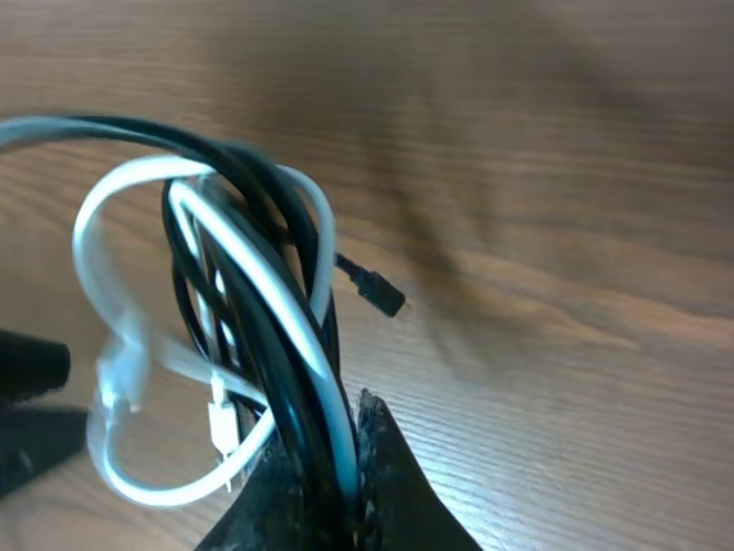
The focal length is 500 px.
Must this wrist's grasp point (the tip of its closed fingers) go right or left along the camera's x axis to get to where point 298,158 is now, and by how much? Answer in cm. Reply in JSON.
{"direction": "left", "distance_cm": 3.4}

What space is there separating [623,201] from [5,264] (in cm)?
43.7

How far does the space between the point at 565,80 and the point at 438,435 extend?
194mm

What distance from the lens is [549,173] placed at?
10.22 inches

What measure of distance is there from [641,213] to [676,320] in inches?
2.03

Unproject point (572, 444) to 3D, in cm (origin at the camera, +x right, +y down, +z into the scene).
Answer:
(9.7, 8.0, 24.3)

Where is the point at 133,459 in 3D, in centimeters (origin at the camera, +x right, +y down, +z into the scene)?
(-15.6, 12.3, 31.9)

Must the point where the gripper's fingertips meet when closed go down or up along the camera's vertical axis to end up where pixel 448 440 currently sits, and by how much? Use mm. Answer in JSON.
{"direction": "down", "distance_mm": 50}

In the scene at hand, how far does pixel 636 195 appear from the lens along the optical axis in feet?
0.81

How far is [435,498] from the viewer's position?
0.211 feet

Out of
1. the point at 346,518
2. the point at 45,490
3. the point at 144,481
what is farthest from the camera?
the point at 45,490

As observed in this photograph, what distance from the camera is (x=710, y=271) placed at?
234 mm

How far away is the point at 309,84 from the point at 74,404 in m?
0.28

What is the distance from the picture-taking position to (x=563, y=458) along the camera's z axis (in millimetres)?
244

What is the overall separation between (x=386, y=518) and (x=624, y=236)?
0.739ft

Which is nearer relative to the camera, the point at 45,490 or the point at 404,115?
the point at 404,115

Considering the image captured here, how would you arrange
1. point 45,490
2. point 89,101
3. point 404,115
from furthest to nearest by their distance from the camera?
point 89,101 → point 45,490 → point 404,115

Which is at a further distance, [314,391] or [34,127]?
[34,127]

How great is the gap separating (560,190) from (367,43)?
14.3 cm

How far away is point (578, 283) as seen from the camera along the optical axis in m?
0.25

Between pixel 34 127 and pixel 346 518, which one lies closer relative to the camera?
pixel 346 518

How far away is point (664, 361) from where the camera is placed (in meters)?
0.24

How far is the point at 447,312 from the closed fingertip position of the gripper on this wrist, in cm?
18.0

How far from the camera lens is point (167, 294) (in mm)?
324

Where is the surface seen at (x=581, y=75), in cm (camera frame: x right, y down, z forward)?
(10.8, -10.1, 26.0)

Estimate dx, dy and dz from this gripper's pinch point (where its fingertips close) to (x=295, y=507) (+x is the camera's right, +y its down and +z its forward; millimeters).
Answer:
(-1, -3, -29)

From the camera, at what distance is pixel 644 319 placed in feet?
0.79
